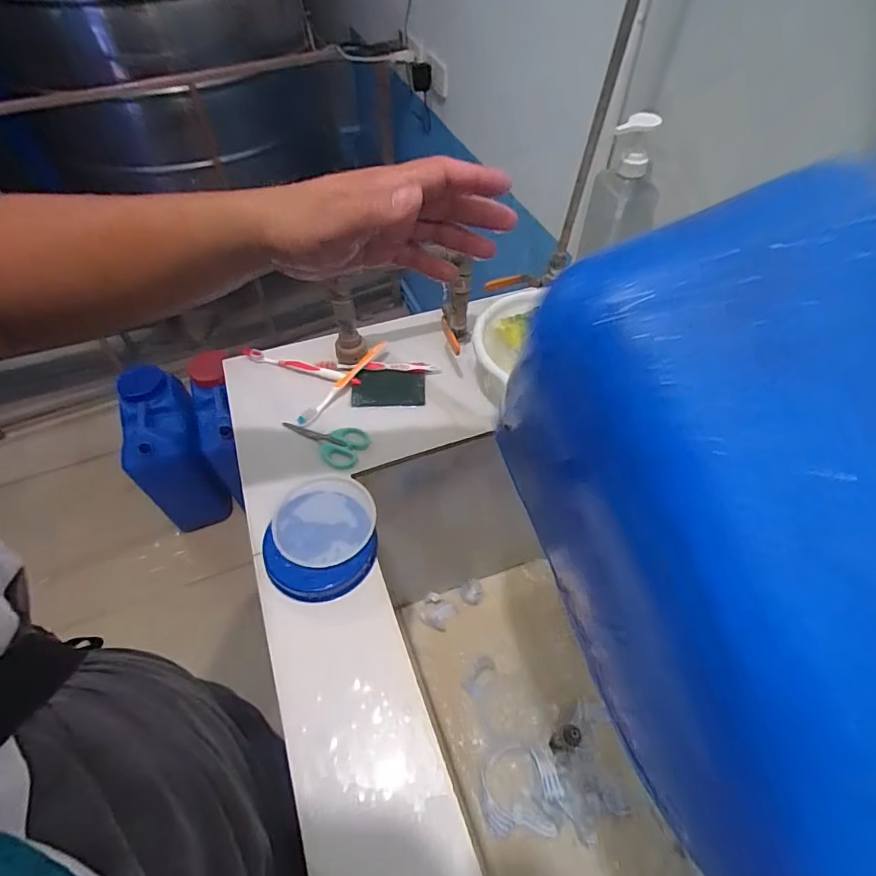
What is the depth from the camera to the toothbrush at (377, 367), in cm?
71.1
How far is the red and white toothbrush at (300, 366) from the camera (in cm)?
71.7
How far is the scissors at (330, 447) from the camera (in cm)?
64.3
